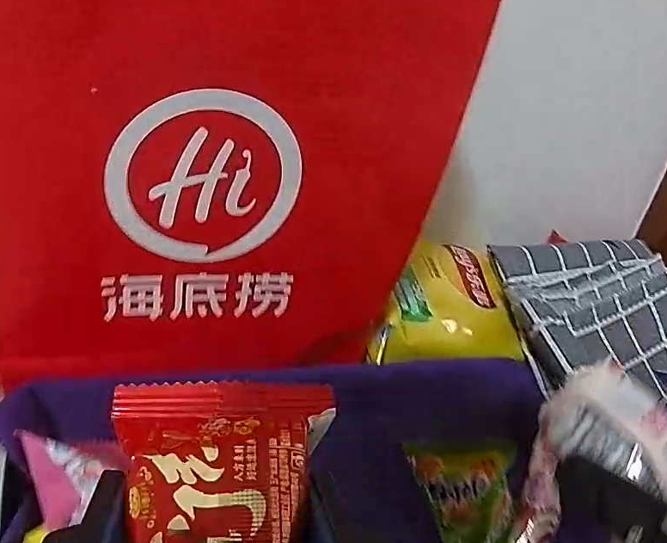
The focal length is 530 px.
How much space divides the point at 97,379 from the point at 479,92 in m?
0.346

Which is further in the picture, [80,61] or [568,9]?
[568,9]

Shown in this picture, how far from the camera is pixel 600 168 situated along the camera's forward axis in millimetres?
507

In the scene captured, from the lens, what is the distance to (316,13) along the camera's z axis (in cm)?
18.3

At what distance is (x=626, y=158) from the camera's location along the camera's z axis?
0.515 meters

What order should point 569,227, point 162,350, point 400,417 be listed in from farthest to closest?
1. point 569,227
2. point 400,417
3. point 162,350

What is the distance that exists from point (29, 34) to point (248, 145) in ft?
0.321

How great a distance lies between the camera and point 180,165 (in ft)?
0.682

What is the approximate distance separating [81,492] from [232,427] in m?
0.124

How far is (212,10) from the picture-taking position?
0.170m

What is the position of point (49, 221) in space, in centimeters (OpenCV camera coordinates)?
(-11.8, -2.4, 20.0)

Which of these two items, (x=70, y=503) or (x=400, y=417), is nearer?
(x=70, y=503)

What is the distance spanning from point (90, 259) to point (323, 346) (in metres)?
0.144

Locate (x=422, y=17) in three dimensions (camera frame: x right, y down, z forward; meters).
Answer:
(0.040, -0.102, 0.195)

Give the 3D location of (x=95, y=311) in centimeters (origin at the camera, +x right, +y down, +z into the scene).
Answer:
(-11.6, 1.8, 24.0)

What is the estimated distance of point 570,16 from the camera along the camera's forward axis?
380mm

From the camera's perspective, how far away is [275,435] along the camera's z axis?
10.2cm

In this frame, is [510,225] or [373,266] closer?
[373,266]

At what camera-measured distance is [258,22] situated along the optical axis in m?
0.179

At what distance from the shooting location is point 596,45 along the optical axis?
407 millimetres

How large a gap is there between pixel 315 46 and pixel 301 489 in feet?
0.525

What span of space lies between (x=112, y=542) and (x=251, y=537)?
1.06 inches

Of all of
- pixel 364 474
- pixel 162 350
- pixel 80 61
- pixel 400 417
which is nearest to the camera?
pixel 80 61
